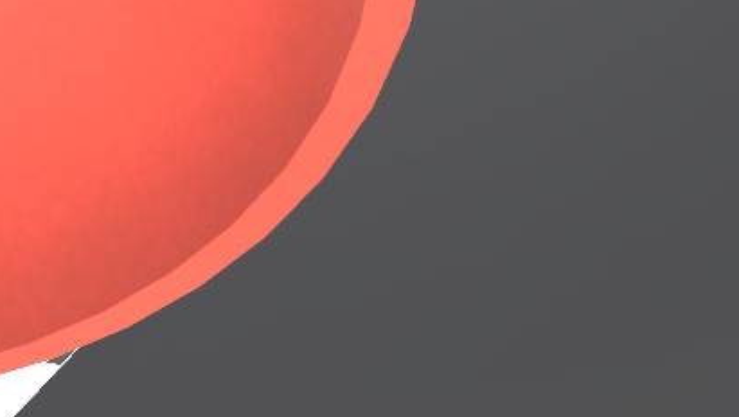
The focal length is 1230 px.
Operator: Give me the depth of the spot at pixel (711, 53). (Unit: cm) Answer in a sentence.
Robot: It's roughly 14.2 cm from the lens.
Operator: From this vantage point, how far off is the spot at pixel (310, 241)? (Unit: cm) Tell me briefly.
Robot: 15.4 cm or so.
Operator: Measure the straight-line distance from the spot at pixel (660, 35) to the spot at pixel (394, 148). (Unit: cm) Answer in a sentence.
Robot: My estimate is 3.1 cm.
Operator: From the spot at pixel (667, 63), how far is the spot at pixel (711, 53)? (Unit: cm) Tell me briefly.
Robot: About 0.5 cm apart.
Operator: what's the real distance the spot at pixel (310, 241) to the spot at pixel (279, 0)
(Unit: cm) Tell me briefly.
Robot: Just about 7.6 cm.
